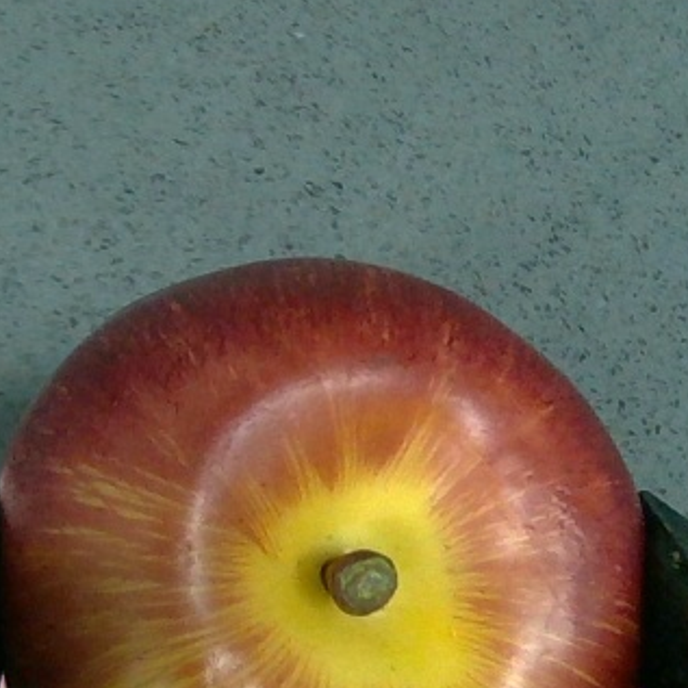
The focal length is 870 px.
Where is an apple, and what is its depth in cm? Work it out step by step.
Pixel: (324, 539)
Opposite edges: (3, 567), (641, 567)
Apparent size = 641 − 3 = 638 px
Actual size ≈ 6.6 cm
Depth = focal length × actual size / apparent size = 870 × 6.6 / 638 = 9.0 cm
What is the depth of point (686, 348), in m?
0.267
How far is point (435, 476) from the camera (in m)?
0.087
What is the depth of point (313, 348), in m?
0.089
